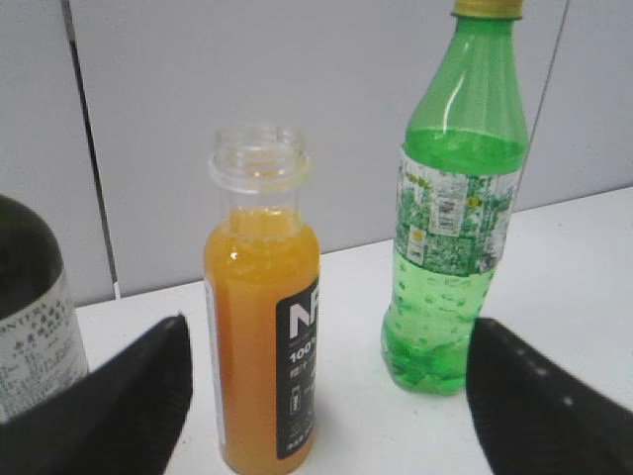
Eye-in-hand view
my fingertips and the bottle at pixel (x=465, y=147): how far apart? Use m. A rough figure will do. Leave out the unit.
0.15
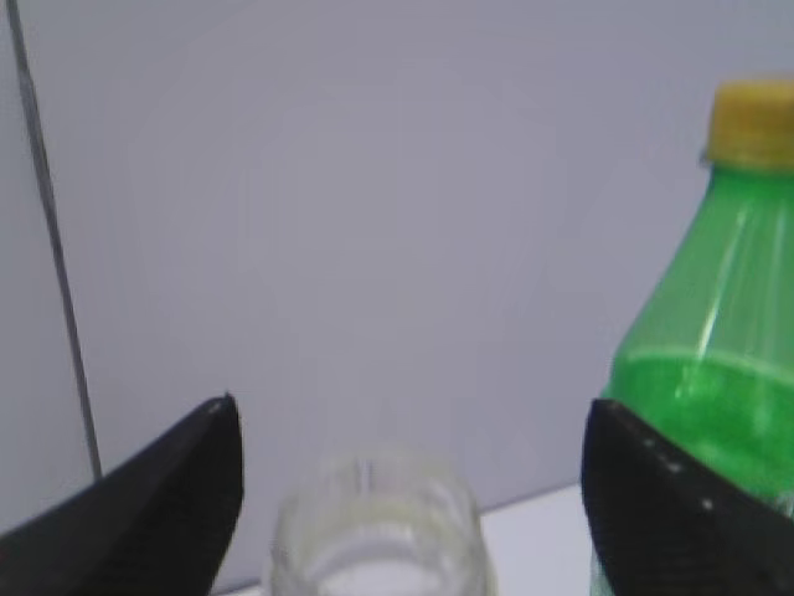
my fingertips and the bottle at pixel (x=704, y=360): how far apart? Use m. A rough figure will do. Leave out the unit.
0.09
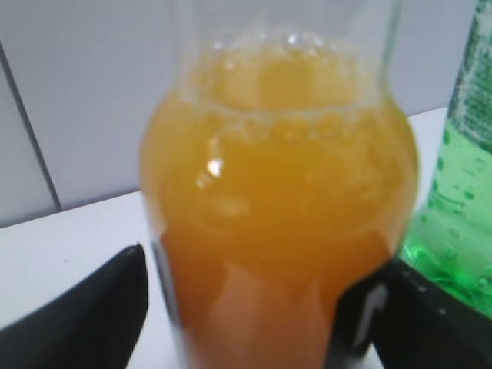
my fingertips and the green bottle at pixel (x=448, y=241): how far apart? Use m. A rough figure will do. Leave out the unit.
0.09
